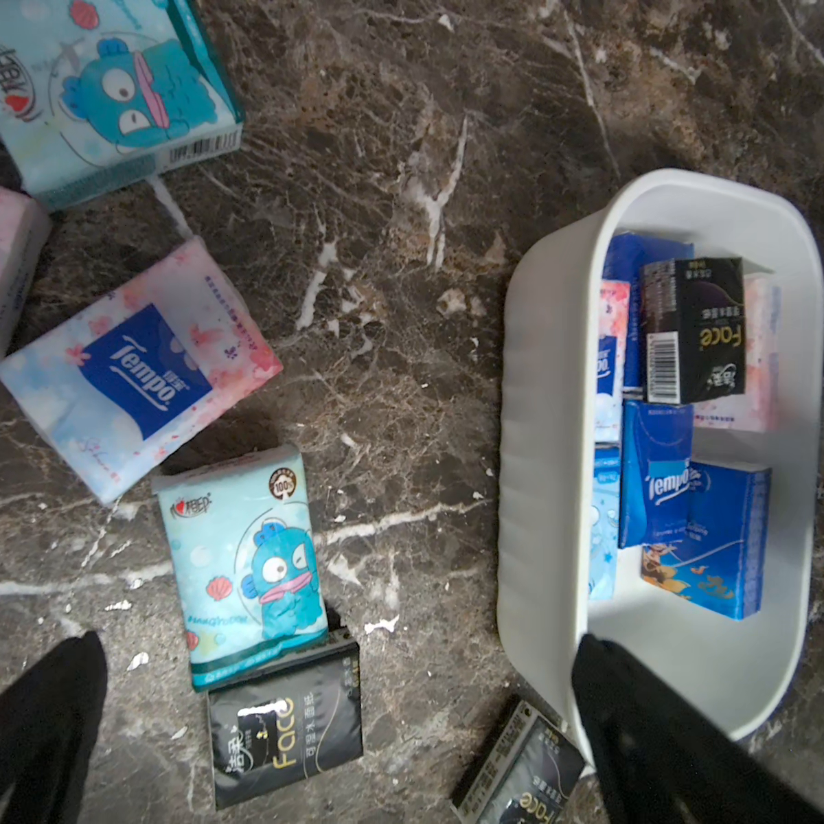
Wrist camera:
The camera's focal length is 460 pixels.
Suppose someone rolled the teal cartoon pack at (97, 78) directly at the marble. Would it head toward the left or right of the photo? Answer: Right
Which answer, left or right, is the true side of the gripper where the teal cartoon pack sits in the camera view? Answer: Left
